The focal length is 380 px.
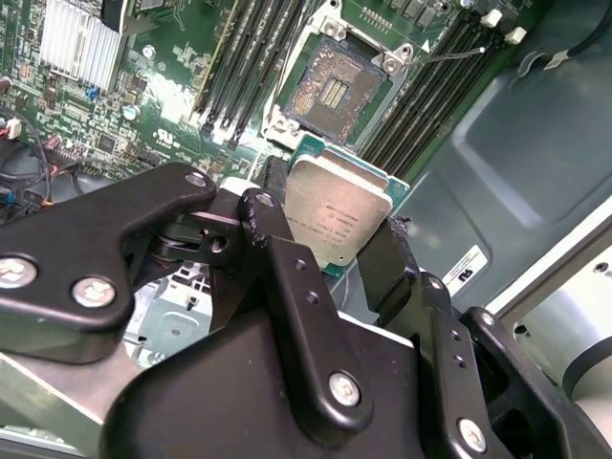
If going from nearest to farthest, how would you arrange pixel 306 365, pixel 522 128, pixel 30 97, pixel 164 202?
pixel 306 365 < pixel 164 202 < pixel 522 128 < pixel 30 97

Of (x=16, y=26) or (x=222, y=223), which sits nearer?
(x=222, y=223)

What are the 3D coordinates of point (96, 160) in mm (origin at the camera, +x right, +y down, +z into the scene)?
(-161, -52, 289)

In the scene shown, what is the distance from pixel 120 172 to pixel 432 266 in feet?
0.799

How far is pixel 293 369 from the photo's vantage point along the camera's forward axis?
0.065 meters

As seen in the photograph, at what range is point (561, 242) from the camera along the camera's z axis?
15.2 cm

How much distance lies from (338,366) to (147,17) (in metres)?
0.221

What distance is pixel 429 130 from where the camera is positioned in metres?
0.277

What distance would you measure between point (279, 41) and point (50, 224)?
0.709 feet

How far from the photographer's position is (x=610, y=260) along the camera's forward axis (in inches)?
13.24

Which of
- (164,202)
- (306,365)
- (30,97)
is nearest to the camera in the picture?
(306,365)

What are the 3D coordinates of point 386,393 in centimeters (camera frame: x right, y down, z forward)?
(1.7, 3.4, 7.6)

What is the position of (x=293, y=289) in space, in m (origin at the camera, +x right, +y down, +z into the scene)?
(-0.002, 0.013, 0.077)

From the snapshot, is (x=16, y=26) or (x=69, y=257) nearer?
(x=69, y=257)

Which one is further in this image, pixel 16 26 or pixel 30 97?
pixel 30 97

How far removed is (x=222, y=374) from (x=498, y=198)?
0.197 m

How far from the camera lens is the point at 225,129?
275mm

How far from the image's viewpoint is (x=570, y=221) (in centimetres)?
16.3

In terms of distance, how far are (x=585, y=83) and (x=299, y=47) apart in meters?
0.163

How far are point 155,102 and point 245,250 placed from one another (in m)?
0.208

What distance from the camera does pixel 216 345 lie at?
0.218 ft

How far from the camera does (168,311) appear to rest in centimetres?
26.7

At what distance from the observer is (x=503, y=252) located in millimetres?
191
